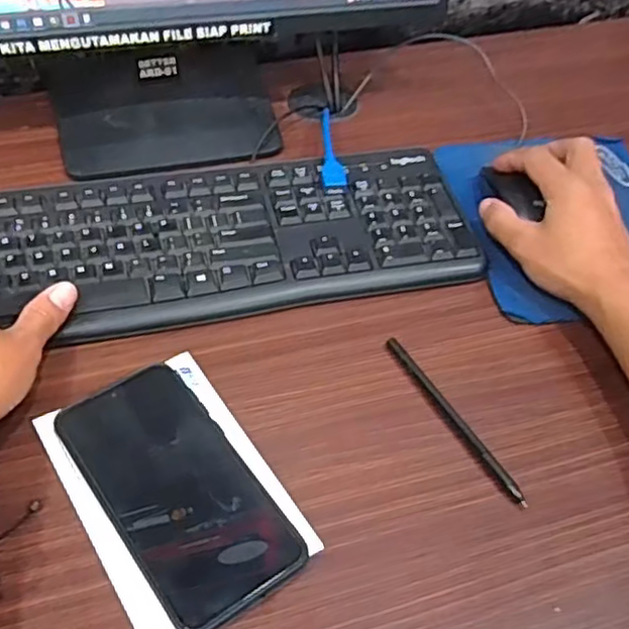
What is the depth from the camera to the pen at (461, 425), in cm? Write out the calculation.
Opposite edges: (388, 340), (524, 505)
Real size across the view ≈ 13.5 cm
Size in the image = √((524 - 388)² + (505 - 340)²) = 214 px
Focal length ≈ 660 px
Depth = focal length × real size / size in the image = 660 × 13.5 / 214 = 41.6 cm
